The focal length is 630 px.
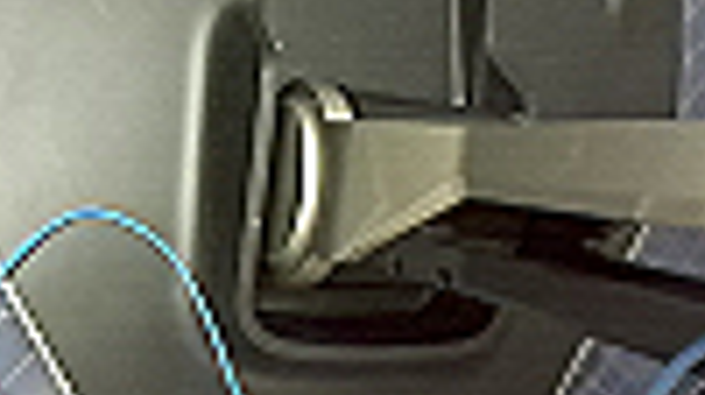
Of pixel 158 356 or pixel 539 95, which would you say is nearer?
pixel 158 356

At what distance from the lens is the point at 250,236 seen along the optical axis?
374mm

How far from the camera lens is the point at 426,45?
1.713 ft

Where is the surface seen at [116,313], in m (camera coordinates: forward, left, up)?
(0.360, 0.141, -0.069)

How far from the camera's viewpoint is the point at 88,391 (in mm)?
347

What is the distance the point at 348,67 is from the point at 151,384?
0.886 feet

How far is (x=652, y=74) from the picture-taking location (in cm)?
60.8

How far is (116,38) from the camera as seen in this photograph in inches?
14.80

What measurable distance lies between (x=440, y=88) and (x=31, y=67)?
0.309 m

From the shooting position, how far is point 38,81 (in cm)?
35.3

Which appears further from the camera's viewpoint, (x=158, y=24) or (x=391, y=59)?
(x=391, y=59)

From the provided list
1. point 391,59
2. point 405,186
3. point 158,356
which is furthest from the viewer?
point 391,59

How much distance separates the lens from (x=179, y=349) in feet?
1.234

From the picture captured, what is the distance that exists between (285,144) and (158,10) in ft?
0.392

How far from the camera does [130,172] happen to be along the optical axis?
0.374m

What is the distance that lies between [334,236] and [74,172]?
159 mm

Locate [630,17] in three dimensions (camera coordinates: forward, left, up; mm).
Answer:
(595, -240, 156)

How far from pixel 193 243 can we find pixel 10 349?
1.267 ft

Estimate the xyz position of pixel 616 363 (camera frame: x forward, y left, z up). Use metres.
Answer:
(1.042, -0.415, -0.264)

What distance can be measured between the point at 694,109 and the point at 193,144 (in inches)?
37.68

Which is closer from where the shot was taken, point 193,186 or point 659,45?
point 193,186

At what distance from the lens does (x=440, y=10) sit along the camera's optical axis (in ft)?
1.749

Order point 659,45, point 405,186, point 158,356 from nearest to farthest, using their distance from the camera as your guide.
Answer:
point 405,186 < point 158,356 < point 659,45
